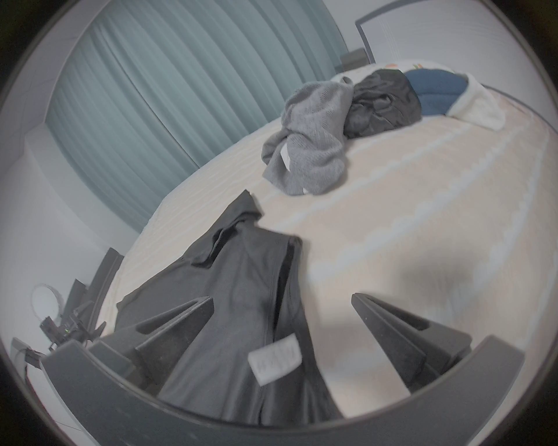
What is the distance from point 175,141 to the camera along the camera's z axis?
3.736 feet

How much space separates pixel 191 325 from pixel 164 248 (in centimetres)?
39.4

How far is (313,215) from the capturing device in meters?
0.171

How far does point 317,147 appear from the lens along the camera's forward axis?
17.0 centimetres

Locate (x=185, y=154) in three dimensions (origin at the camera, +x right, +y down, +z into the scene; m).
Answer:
(-0.896, -0.662, 1.235)

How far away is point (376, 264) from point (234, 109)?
142.6 centimetres

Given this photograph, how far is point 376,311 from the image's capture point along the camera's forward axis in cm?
6.3

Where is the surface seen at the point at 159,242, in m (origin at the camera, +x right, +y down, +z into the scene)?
(-0.388, 0.062, 0.412)

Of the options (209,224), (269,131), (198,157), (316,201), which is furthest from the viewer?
(198,157)

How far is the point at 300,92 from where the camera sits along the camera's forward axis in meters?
0.190

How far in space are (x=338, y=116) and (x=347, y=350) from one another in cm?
27.2

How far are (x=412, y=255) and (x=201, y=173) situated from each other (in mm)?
985

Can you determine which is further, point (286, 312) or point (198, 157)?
point (198, 157)

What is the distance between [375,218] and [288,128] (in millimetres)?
206

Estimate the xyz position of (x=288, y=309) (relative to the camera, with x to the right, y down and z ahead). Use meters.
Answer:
(0.008, 0.068, 0.108)

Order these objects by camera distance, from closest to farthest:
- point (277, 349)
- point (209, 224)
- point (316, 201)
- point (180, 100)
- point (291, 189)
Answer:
point (277, 349), point (316, 201), point (291, 189), point (209, 224), point (180, 100)

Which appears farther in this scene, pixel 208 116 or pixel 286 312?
pixel 208 116

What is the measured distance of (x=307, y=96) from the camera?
19.2 cm

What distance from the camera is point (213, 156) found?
1.286m

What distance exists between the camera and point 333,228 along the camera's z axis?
5.78 inches

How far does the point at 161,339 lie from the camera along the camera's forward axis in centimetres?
4.1

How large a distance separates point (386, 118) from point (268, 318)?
1.116 ft
